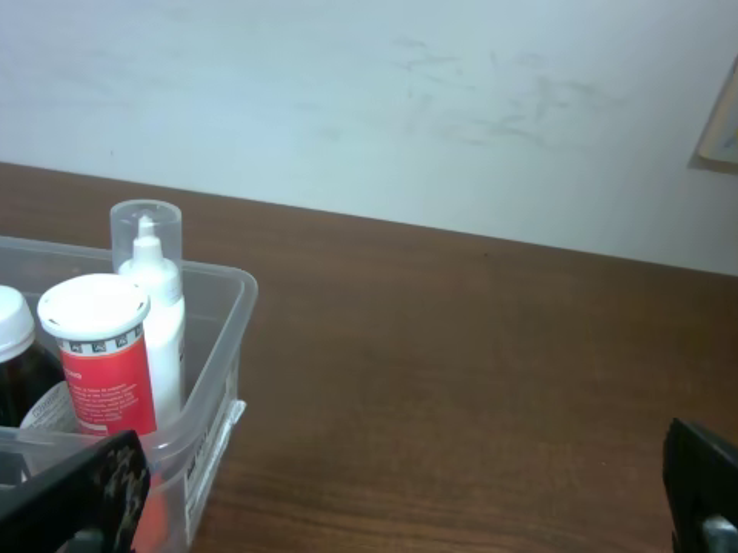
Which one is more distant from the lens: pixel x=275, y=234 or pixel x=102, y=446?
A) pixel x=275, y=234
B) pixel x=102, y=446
A
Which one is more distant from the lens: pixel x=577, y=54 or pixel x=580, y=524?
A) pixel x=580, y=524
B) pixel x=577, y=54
B
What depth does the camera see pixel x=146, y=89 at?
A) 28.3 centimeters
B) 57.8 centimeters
B
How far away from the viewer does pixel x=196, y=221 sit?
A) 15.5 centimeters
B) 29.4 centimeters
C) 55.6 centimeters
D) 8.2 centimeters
C
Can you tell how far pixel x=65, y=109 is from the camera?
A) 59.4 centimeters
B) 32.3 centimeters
A
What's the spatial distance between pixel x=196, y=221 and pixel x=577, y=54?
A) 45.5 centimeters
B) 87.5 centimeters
A
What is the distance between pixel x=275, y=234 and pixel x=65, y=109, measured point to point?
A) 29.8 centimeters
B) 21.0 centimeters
A
